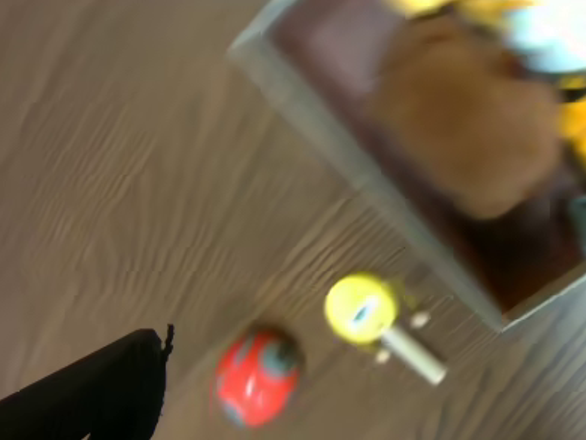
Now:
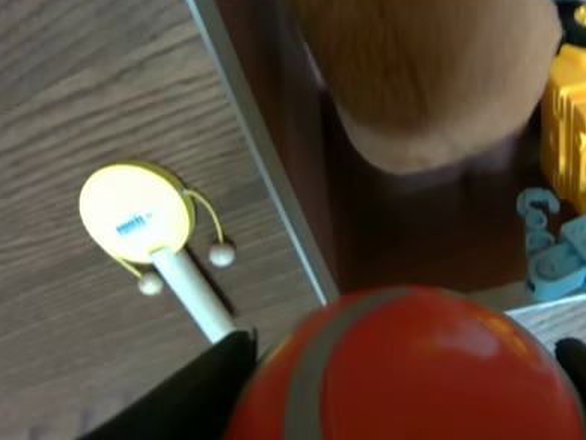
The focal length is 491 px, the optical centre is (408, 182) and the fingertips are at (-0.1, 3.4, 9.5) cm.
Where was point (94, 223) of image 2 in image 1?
[339, 322]
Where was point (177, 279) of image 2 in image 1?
[397, 343]
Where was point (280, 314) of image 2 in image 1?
[473, 351]
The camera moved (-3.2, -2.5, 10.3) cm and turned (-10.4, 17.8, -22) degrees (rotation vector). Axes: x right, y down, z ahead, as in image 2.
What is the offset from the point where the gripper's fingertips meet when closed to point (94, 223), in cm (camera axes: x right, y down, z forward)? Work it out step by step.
In image 1: (339, 322)
Lens distortion: small
Without the rotation = (339, 322) rotated by (10.4, -17.8, 22) degrees = (143, 172)
Shift in y = 172 - 223 = -51 px
Pixels from centre = 172 - 182 = -10 px
Depth = (focal length × move down - pixels from centre × move ahead) / shift = (491 × (-2.5) - (-10) × 10.3) / (-51) = (-1227.5 - (-103)) / (-51) = -1124.5 / (-51) = 22.0 cm
Right of the camera ≈ -14.3 cm
Down from the camera ≈ 1.9 cm
Offset = (right, down, depth) - fingertips = (-14.3, 1.9, 22.0) - (-0.1, 3.4, 9.5) = (-14.2, -1.5, 12.5) cm
Between the fingers? no
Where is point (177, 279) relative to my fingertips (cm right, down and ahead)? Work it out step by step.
In image 1: (397, 343)
Lens distortion: small
Without the rotation = (397, 343) rotated by (10.4, -17.8, 22) degrees = (199, 212)
Shift in y = 212 - 279 = -67 px
Pixels from centre = 212 - 182 = 30 px
Depth = (focal length × move down - pixels from centre × move ahead) / shift = (491 × (-2.5) - 30 × 10.3) / (-67) = (-1227.5 - 309) / (-67) = -1536.5 / (-67) = 22.9 cm
Right of the camera = (x - centre x) × depth / focal length = (177 - 408) × 22.9 / 491 = -10.8 cm
Down from the camera = (y - centre y) × depth / focal length = (279 - 182) × 22.9 / 491 = 4.5 cm
Offset = (right, down, depth) - fingertips = (-10.8, 4.5, 22.9) - (-0.1, 3.4, 9.5) = (-10.7, 1.1, 13.4) cm
Between the fingers? no
